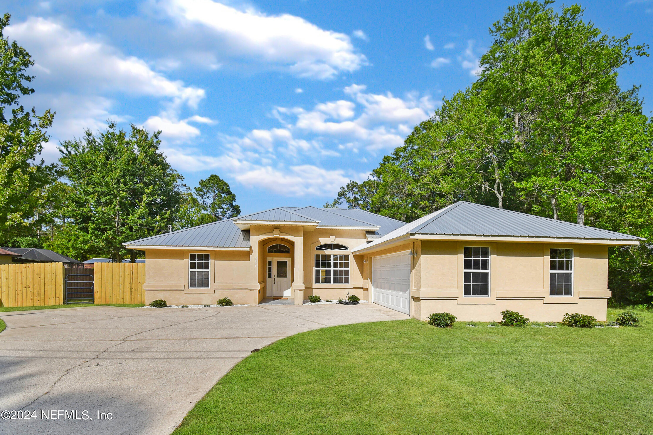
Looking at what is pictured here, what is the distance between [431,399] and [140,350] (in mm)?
6870

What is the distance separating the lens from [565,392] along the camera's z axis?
5.61 meters

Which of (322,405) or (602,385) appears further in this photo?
(602,385)

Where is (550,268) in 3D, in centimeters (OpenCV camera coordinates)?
(836, 190, 1273)

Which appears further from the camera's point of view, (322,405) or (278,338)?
(278,338)

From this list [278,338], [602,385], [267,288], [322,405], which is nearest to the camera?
[322,405]

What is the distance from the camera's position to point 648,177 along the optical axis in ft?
54.7

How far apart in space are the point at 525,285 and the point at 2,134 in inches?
1005

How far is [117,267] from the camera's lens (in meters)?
18.4

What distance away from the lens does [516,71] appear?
23.9 m

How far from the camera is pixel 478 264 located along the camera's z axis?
12.2m

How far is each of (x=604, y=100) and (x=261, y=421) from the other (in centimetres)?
2655

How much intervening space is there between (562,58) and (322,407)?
83.8 feet

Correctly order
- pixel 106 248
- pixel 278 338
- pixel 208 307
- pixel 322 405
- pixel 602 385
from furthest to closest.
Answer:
1. pixel 106 248
2. pixel 208 307
3. pixel 278 338
4. pixel 602 385
5. pixel 322 405

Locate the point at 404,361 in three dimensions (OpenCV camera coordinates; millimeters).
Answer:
(1620, 3007, 7105)

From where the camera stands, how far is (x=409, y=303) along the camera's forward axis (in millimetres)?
12758

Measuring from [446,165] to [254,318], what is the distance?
21357mm

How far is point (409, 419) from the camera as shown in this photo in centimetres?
457

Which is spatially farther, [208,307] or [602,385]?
[208,307]

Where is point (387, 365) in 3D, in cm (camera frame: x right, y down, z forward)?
(122, 298, 685)

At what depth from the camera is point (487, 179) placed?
28250mm

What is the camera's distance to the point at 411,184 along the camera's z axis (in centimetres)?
3125

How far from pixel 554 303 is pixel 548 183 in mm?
9488
